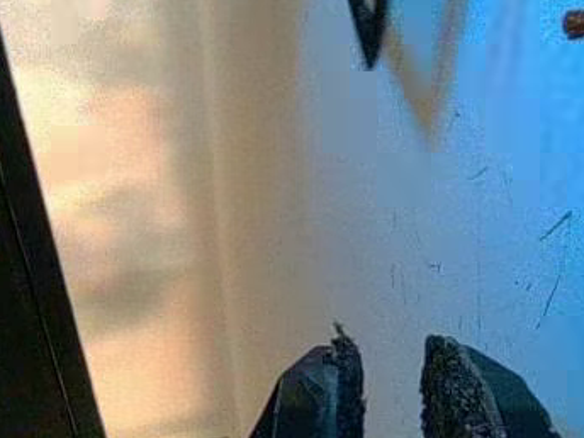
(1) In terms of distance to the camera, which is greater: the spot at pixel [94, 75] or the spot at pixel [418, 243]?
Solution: the spot at pixel [94, 75]
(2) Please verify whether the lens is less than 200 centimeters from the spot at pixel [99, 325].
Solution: yep
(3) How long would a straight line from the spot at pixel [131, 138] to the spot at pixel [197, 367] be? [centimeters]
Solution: around 31.5 centimeters
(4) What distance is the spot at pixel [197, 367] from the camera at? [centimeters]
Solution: around 88.8 centimeters
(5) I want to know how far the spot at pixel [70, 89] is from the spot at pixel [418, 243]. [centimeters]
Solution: around 60.3 centimeters
